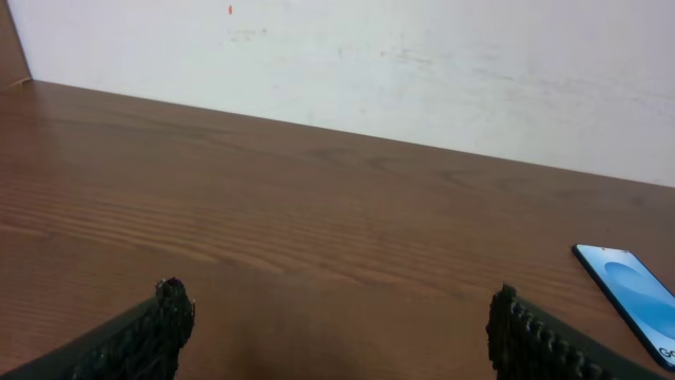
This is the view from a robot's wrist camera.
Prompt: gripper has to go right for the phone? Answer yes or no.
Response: yes

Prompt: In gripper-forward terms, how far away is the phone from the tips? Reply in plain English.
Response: Around 0.193 m forward.

